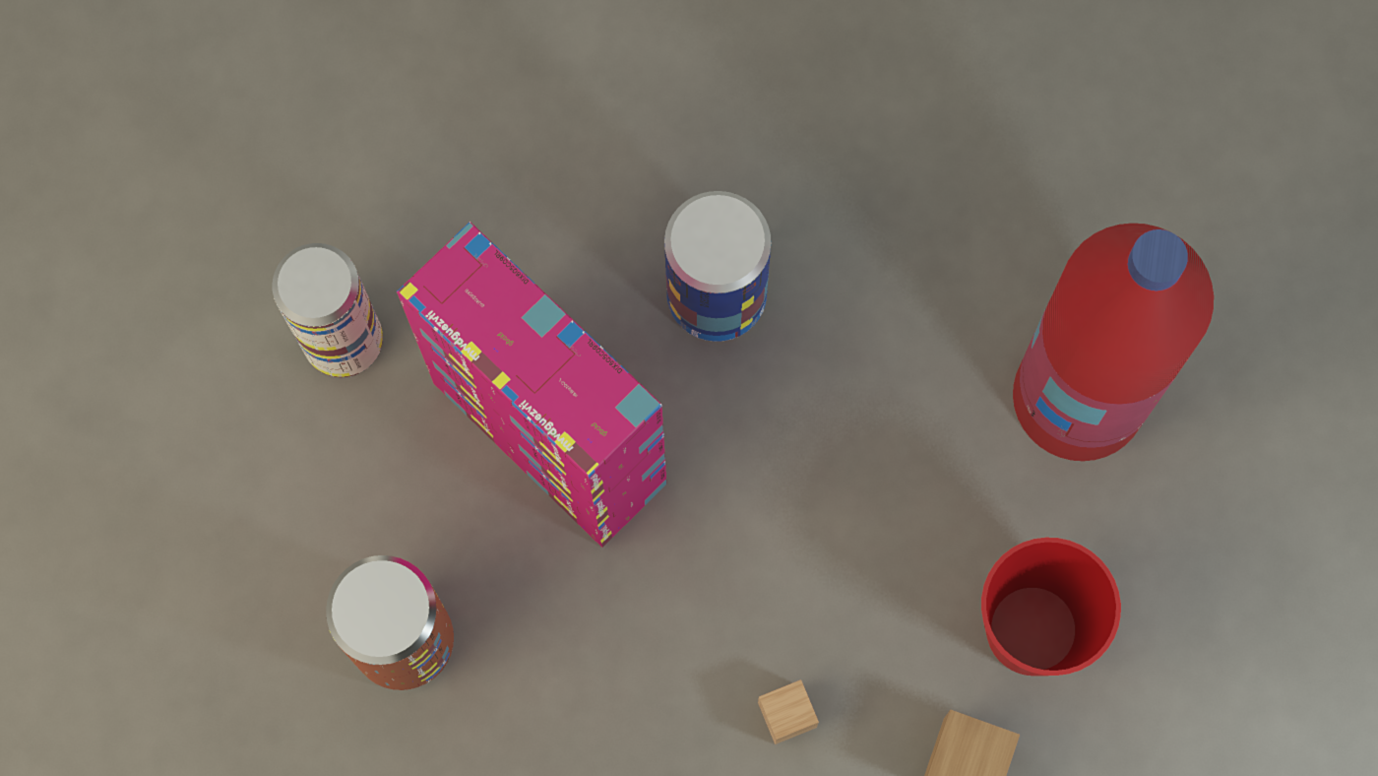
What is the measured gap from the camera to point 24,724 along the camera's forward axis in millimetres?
1670

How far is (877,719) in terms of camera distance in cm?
166.8

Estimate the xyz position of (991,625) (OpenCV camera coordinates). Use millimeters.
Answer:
(194, 152, 1678)

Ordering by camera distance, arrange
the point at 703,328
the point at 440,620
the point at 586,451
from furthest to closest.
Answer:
the point at 703,328, the point at 440,620, the point at 586,451

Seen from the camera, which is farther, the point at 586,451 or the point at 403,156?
the point at 403,156

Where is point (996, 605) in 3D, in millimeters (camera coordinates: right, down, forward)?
(196, 139, 1674)

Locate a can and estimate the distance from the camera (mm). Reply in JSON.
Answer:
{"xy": [328, 309], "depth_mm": 1597}

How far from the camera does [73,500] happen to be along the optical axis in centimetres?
170.6

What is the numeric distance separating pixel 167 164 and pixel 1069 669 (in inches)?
27.00

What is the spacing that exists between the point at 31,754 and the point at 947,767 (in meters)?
0.579

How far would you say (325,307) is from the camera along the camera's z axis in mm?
1597

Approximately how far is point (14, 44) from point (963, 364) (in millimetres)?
678

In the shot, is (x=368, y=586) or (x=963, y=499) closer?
(x=368, y=586)

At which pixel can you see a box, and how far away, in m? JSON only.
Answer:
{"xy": [536, 383], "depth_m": 1.499}

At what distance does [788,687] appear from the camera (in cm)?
164.5

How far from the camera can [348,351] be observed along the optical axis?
166.7cm

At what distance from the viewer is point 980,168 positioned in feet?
5.769

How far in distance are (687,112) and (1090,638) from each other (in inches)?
17.52

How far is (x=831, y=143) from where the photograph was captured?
5.785ft
